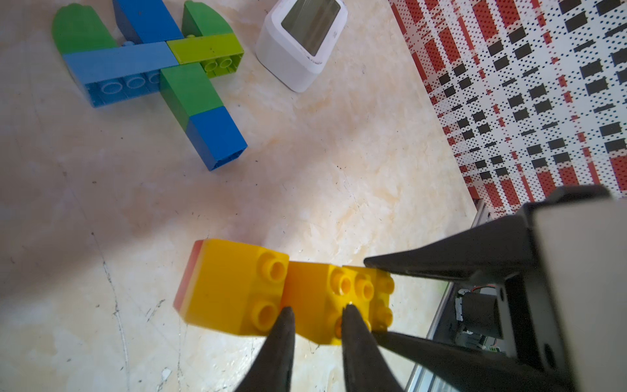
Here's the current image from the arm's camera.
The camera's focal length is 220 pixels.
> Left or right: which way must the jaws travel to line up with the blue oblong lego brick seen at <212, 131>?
left
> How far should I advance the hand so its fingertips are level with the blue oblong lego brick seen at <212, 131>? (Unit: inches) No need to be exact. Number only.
5
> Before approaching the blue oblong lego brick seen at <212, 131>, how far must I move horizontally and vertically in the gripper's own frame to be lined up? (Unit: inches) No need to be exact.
left by 3, up by 2
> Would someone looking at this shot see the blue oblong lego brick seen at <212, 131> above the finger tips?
yes
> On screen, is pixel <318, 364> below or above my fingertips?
below
